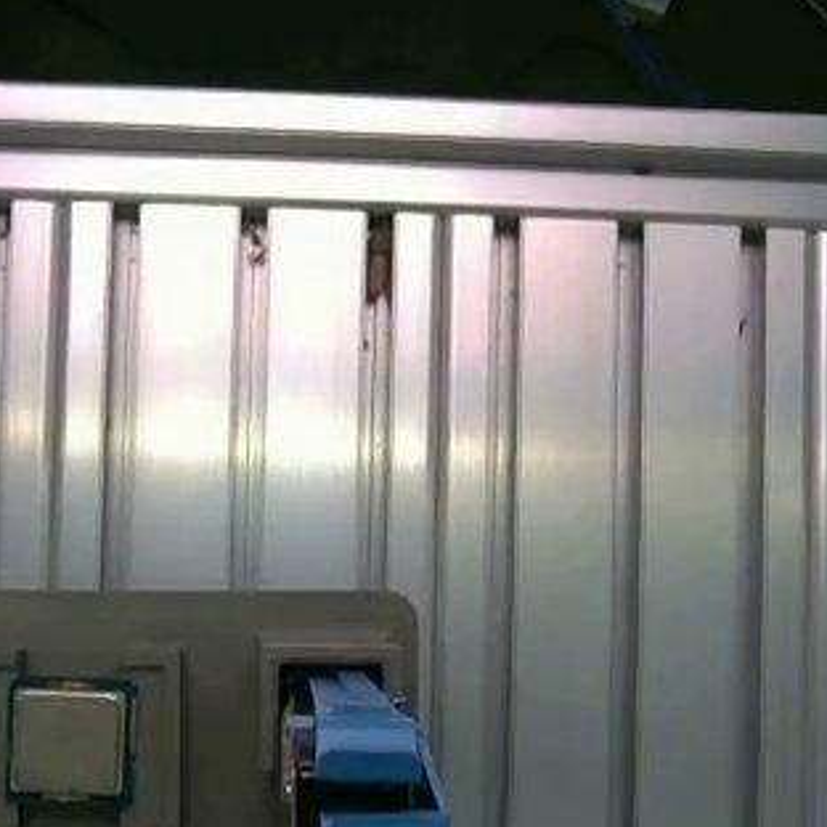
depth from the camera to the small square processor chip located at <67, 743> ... 30.3 centimetres.
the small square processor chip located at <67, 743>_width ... 3.4 centimetres.
